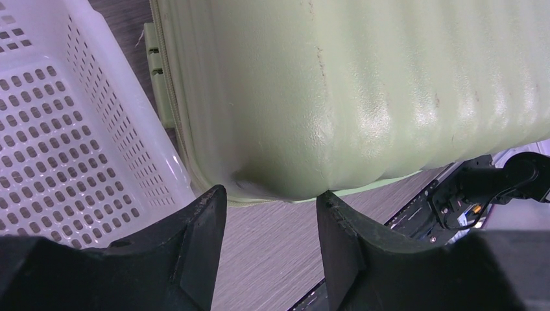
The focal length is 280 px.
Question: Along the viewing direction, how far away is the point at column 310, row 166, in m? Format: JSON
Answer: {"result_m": 0.110}

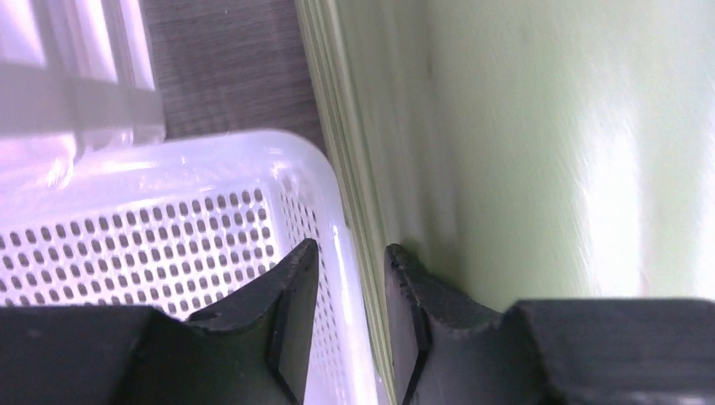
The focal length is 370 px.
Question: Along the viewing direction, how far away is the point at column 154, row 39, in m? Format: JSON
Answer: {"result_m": 0.252}

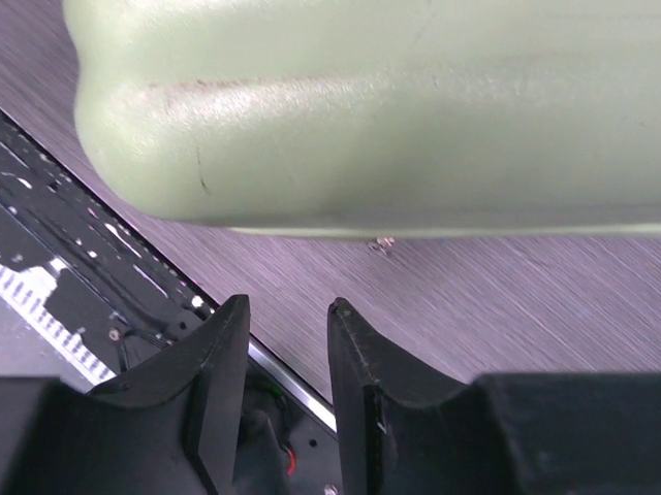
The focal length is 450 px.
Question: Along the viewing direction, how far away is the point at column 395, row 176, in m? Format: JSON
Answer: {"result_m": 0.108}

